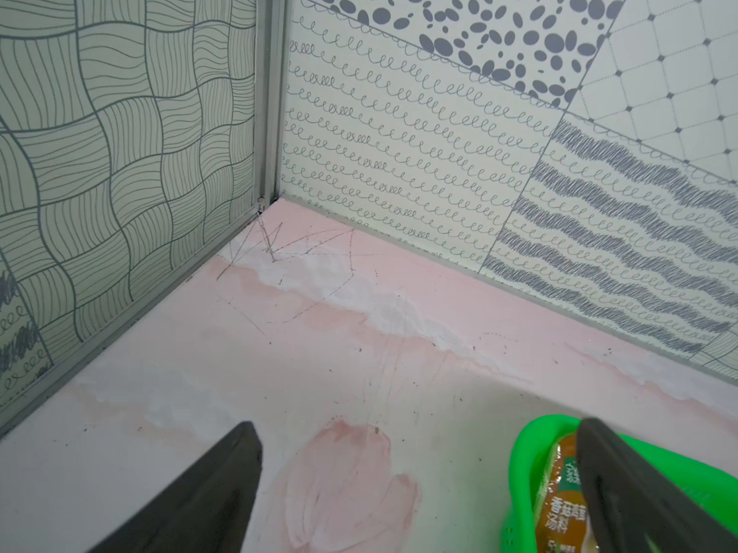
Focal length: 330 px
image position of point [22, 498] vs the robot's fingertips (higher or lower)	lower
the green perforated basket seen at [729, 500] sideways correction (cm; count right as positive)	26.8
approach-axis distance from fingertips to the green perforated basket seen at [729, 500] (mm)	99
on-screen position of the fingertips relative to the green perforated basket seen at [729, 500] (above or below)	above
